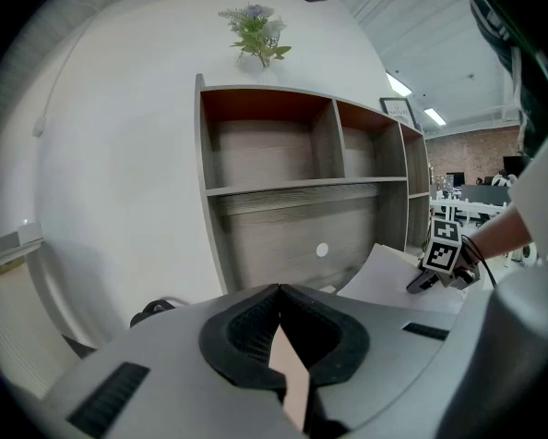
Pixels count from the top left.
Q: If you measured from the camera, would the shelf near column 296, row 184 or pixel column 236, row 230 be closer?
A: The shelf near column 296, row 184.
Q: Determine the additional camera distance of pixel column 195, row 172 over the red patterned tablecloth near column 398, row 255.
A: Red patterned tablecloth not visible.
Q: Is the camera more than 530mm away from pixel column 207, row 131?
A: No.
